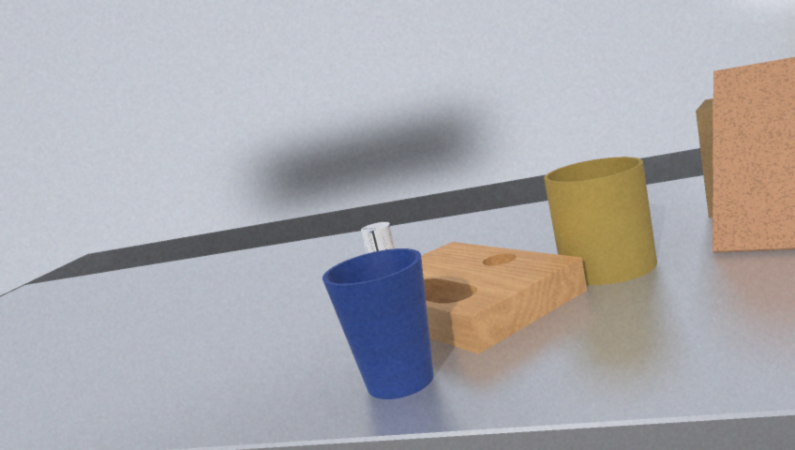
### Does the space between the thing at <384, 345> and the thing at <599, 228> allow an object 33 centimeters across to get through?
no

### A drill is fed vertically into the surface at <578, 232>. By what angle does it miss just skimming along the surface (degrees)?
0°

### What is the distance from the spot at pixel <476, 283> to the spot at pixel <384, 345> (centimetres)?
13 centimeters

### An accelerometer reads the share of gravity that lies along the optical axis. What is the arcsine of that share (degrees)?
13°

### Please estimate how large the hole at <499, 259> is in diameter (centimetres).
3 centimeters

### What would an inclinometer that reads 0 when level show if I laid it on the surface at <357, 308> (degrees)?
83°

